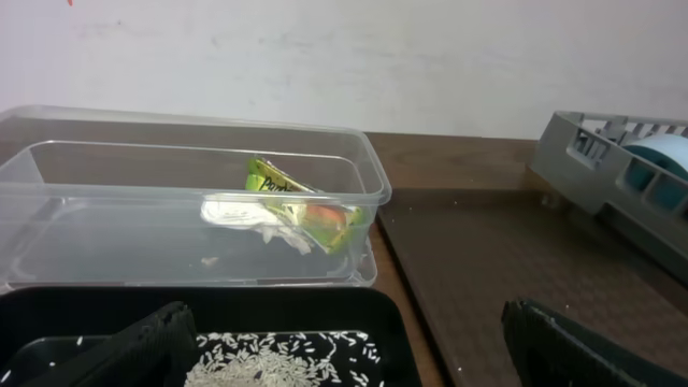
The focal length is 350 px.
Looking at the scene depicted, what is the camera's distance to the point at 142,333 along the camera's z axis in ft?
0.251

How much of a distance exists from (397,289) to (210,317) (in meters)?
0.162

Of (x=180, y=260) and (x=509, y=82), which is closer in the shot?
(x=180, y=260)

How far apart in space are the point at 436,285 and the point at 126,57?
514mm

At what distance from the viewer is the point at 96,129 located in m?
0.325

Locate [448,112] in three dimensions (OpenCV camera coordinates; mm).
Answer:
(192, -153, 655)

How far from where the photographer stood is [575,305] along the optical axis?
1.102 ft

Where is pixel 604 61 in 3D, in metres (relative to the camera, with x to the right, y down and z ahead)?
(0.502, -0.257, 0.671)

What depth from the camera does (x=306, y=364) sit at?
0.813ft

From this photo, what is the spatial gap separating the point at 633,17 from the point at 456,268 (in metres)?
0.641

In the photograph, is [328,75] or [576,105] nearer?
[328,75]

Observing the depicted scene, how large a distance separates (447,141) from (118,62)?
54.8cm

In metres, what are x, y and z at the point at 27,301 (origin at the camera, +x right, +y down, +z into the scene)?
(-0.207, 0.070, 0.224)

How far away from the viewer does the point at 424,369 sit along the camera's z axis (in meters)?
0.259

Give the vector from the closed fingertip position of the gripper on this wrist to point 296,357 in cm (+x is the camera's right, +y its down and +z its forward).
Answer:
(-3.5, 8.4, 15.6)

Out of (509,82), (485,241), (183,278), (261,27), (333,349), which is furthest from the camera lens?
(509,82)

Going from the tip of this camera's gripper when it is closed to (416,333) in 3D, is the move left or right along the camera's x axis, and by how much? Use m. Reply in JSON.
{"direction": "right", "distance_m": 0.058}

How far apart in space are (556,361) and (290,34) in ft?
1.791

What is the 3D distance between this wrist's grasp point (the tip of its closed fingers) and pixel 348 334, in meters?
0.194

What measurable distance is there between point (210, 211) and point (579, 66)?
0.733 metres

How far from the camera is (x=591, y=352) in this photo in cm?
6.3

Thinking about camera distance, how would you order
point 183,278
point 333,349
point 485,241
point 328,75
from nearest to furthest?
point 333,349 < point 183,278 < point 485,241 < point 328,75

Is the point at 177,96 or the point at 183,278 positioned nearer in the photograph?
the point at 183,278

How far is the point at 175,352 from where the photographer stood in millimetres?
90

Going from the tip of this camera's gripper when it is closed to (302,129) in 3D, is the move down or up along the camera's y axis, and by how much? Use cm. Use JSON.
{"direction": "up", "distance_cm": 9.9}

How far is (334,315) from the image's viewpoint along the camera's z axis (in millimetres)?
270

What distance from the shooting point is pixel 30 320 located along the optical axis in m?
0.229
